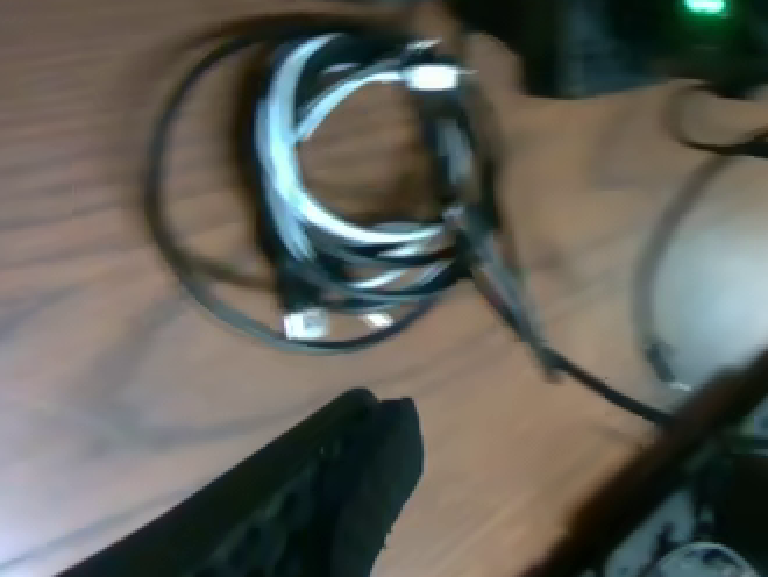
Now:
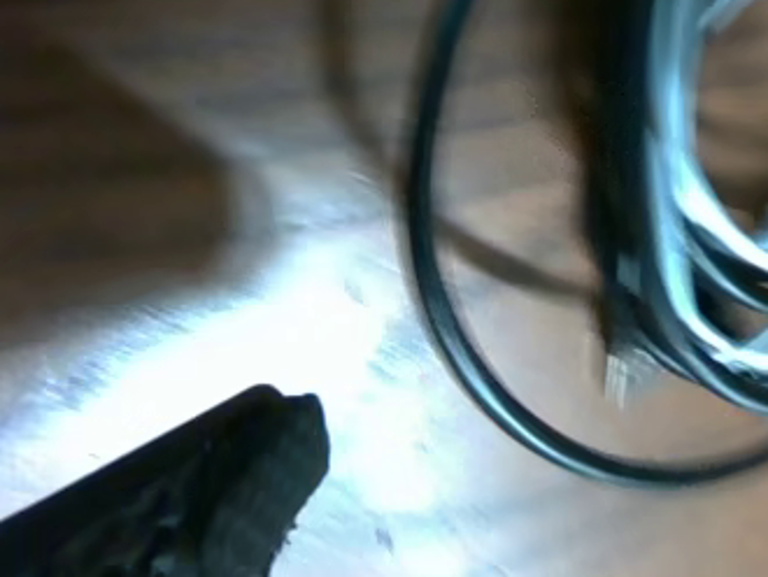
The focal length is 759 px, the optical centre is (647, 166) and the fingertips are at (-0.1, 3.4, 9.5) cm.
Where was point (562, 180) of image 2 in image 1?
[241, 221]
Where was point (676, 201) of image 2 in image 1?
[296, 211]
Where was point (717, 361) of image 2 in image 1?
[343, 295]
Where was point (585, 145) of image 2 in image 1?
[250, 200]
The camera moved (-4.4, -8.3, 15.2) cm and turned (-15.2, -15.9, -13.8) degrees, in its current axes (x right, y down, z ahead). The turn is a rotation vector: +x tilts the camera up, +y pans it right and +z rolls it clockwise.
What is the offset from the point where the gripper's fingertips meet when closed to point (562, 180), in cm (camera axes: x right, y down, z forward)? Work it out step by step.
Match in image 1: (241, 221)
Lens distortion: small
Corrected for the turn = (241, 221) rotated by (15.2, 15.9, 13.8) degrees = (496, -45)
Disparity in y = -45 - 180 = -225 px
Pixels from centre = -45 - 166 = -211 px
Depth = (focal length * move down - pixels from centre * move ahead) / disparity = (759 * (-8.3) - (-211) * 15.2) / (-225) = (-6299.7 - (-3207.2)) / (-225) = -3092.5 / (-225) = 13.7 cm
Right of the camera = (x - centre x) * depth / focal length = (562 - 647) * 13.7 / 759 = -1.5 cm
Down from the camera = (y - centre y) * depth / focal length = (180 - 166) * 13.7 / 759 = 0.3 cm
Offset = (right, down, depth) - fingertips = (-1.5, 0.3, 13.7) - (-0.1, 3.4, 9.5) = (-1.4, -3.1, 4.2) cm
Is that point where the fingertips would close? no
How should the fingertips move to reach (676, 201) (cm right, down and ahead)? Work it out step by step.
Match in image 1: (296, 211)
Lens distortion: small
Corrected for the turn = (296, 211) rotated by (15.2, 15.9, 13.8) degrees = (543, -44)
Disparity in y = -44 - 201 = -245 px
Pixels from centre = -44 - 166 = -210 px
Depth = (focal length * move down - pixels from centre * move ahead) / disparity = (759 * (-8.3) - (-210) * 15.2) / (-245) = (-6299.7 - (-3192)) / (-245) = -3107.7 / (-245) = 12.7 cm
Right of the camera = (x - centre x) * depth / focal length = (676 - 647) * 12.7 / 759 = 0.5 cm
Down from the camera = (y - centre y) * depth / focal length = (201 - 166) * 12.7 / 759 = 0.6 cm
Offset = (right, down, depth) - fingertips = (0.5, 0.6, 12.7) - (-0.1, 3.4, 9.5) = (0.6, -2.8, 3.2) cm
Is that point where the fingertips would close? no
